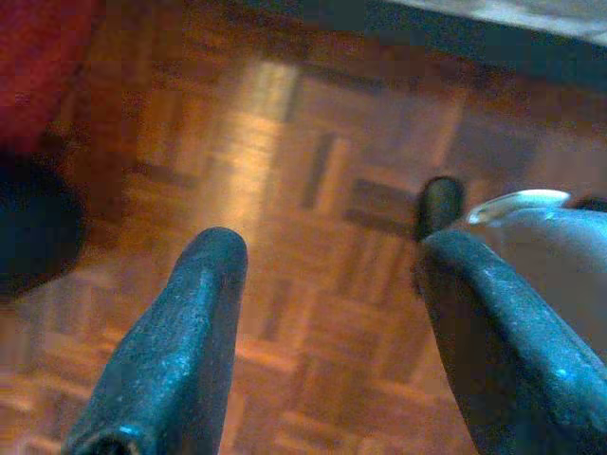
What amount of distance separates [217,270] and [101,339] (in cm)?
77.9

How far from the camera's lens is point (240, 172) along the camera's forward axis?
63.5cm

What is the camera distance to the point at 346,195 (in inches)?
24.61

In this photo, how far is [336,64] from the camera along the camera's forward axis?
0.592 meters

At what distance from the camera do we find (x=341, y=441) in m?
0.700

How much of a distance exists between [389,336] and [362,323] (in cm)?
5.1

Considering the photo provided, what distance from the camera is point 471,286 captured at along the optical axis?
7.3 centimetres

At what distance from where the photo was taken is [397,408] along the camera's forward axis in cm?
67.9

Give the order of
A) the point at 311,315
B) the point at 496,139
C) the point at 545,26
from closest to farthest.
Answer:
1. the point at 545,26
2. the point at 496,139
3. the point at 311,315

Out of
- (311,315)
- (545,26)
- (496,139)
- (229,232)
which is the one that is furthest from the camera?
(311,315)

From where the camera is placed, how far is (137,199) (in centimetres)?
65.9

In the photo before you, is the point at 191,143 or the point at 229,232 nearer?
the point at 229,232

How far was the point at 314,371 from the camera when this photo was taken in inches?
26.83

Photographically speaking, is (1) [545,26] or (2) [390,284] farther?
(2) [390,284]

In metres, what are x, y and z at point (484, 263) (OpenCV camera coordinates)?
(0.037, 0.007, 0.076)

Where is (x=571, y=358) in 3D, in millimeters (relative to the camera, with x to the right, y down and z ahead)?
(40, 20, 56)

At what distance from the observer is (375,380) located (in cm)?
67.5

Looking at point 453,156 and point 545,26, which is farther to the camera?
point 453,156

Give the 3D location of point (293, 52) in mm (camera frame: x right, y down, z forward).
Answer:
(-14, -276, 596)

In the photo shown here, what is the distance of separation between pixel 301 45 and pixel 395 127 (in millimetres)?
196

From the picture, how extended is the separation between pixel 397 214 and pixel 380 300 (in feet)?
0.488

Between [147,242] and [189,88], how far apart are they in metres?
0.273

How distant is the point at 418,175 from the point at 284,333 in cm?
35.4
